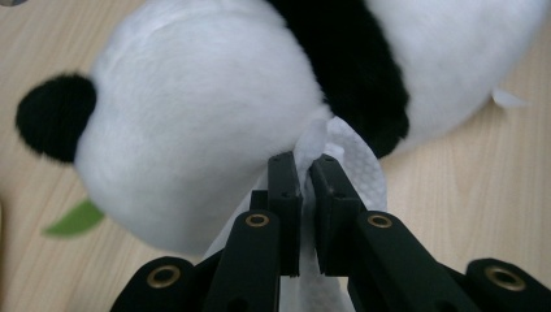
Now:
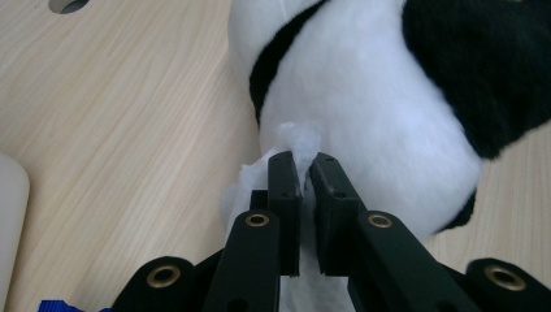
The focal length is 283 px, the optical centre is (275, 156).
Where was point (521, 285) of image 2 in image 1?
on the gripper
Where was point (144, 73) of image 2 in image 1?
hidden
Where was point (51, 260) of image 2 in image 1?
[34, 283]
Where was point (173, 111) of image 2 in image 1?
hidden
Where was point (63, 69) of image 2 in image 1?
[19, 72]
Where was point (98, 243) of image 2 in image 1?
[81, 261]
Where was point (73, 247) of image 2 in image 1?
[56, 267]
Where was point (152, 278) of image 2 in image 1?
on the gripper
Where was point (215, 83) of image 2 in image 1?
hidden
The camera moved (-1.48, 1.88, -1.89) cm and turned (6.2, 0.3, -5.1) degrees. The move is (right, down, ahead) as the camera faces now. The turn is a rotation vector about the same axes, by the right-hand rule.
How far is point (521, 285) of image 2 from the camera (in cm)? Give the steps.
Match in image 1: it moves with the camera, so can't triangulate
Depth by eye ~ 5.3 cm
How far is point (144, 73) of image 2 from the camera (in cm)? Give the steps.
Match in image 1: hidden, so can't triangulate
Depth by eye ~ 27.8 cm
